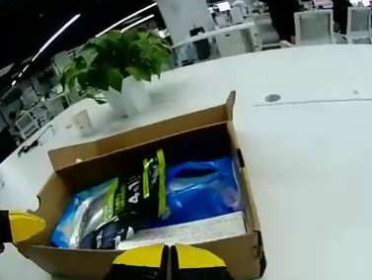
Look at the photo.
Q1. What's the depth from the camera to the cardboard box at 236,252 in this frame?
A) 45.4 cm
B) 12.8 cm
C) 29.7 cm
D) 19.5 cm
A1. B) 12.8 cm

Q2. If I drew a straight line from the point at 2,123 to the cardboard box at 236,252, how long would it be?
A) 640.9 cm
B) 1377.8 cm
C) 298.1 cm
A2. A) 640.9 cm

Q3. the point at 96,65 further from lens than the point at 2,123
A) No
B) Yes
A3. A) No

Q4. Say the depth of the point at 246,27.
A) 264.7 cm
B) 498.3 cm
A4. A) 264.7 cm

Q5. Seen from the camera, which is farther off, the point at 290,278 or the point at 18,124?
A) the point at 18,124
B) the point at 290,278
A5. A) the point at 18,124

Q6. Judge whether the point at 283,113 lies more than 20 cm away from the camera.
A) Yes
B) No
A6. A) Yes

